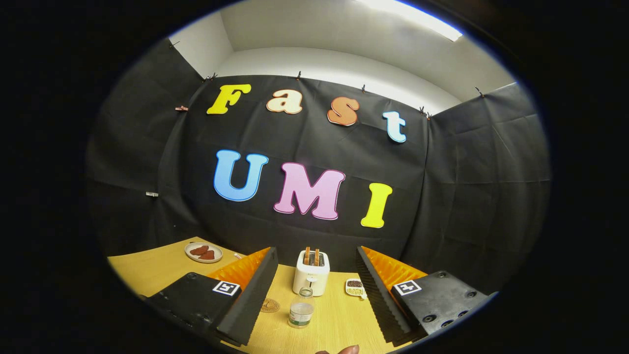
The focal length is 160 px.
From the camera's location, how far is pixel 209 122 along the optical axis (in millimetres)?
833

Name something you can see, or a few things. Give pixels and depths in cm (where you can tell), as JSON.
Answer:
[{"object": "small dish", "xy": [355, 288], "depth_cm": 50.7}, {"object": "white toaster", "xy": [311, 273], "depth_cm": 45.7}, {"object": "round brownish coaster", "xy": [269, 306]}, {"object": "wooden table", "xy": [339, 319]}, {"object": "small clear plastic bottle", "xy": [301, 308]}]

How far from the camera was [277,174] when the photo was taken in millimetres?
827

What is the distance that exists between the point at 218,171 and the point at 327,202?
0.648m

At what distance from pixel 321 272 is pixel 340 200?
45.6cm

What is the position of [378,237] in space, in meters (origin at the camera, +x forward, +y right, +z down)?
(0.839, 0.342, 0.359)

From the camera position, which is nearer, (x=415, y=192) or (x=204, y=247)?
(x=204, y=247)

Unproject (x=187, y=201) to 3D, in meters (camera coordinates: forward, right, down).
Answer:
(0.774, -0.845, 0.135)

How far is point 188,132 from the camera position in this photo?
0.809 meters

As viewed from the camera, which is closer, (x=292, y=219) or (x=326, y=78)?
(x=292, y=219)

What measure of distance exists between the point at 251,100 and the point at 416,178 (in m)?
1.250

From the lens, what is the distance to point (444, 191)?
779mm

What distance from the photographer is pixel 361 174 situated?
2.869 feet

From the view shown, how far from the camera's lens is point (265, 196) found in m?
0.806

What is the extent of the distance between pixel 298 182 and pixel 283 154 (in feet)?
0.634

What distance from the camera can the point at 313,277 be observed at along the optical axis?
453mm

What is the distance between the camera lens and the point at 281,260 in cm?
77.2
